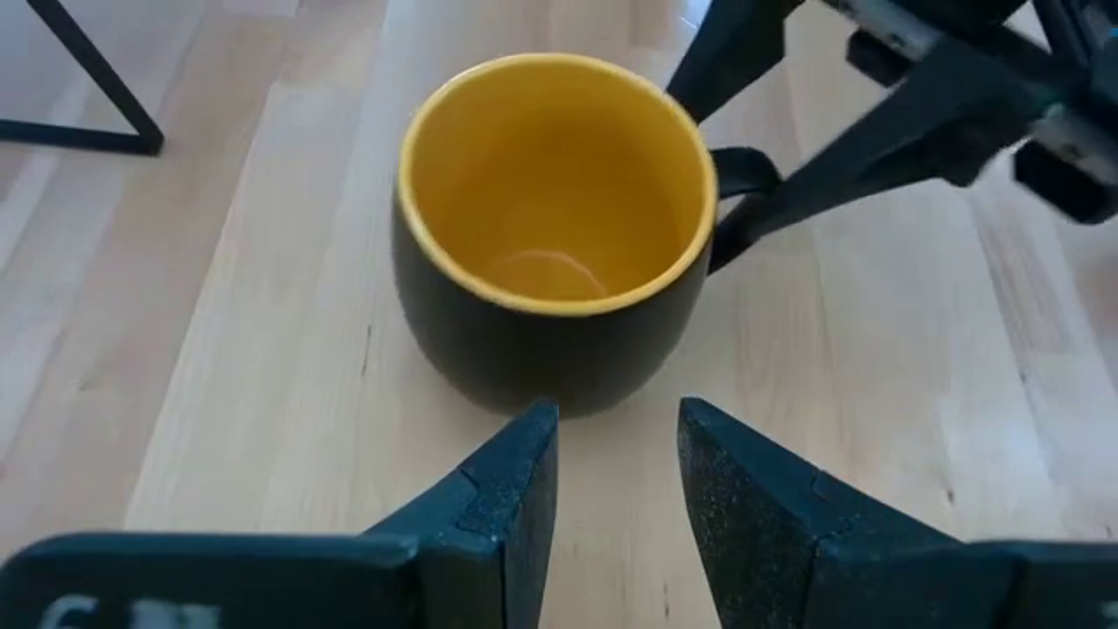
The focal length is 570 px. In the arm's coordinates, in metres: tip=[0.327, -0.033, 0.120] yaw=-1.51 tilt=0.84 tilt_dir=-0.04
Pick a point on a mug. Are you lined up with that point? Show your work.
Mug: pixel (561, 182)
Spot straight below the gripper: (553, 517)
Gap right in the image ~ -0.006 m
Gap up in the image ~ 0.103 m
Image right, in the arm's axes = (cos(yaw), sin(yaw)) = (cos(-1.51), sin(-1.51)) = (0.061, -0.998)
Image up, in the arm's axes = (-sin(yaw), cos(yaw)) = (0.998, 0.061)
Move = gap right * image right + gap up * image up = -0.006 * (0.061, -0.998) + 0.103 * (0.998, 0.061) = (0.102, 0.012) m
Goal = tip + move = (0.327, -0.033) + (0.102, 0.012) = (0.429, -0.021) m
Length of the move = sqrt(0.102**2 + 0.012**2) = 0.103 m
Lined up (within 0.02 m)? 0.103 >= 0.02, so no
